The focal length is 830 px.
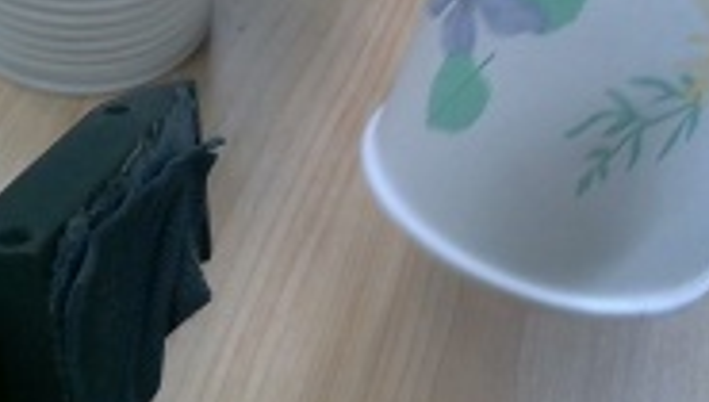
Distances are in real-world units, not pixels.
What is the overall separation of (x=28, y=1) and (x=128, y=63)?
3.3cm

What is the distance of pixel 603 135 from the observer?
4.98 inches

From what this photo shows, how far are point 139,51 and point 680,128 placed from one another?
0.481ft

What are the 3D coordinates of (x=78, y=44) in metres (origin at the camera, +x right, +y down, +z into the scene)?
(-0.068, -0.039, 0.211)

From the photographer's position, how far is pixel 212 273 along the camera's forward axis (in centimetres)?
21.7

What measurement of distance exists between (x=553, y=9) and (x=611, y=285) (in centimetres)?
4.8

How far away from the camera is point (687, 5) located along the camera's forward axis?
11.6 cm

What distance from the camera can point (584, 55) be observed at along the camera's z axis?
0.400 feet

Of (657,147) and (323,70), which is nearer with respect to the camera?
(657,147)

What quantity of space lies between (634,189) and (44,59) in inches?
6.06

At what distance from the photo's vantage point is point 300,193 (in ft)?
0.761

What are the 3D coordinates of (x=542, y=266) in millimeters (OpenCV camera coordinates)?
(31, 11, 138)

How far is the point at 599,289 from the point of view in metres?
0.139

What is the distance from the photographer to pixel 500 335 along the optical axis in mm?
226

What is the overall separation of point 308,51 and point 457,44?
0.126m

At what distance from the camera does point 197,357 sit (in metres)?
0.208

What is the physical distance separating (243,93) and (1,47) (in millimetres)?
63

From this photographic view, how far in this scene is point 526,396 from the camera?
22.0 centimetres

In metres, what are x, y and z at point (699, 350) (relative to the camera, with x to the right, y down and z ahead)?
(0.099, 0.043, 0.236)
